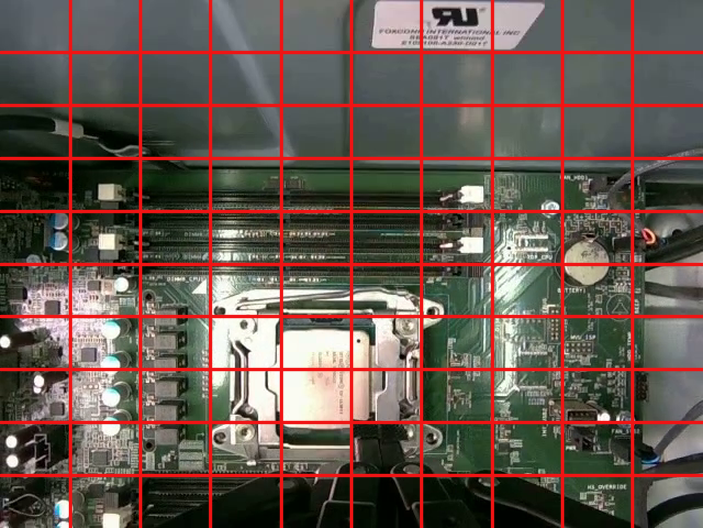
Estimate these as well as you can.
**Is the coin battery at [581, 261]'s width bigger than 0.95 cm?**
Yes.

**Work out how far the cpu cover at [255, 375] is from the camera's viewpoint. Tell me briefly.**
Roughly 18.6 cm.

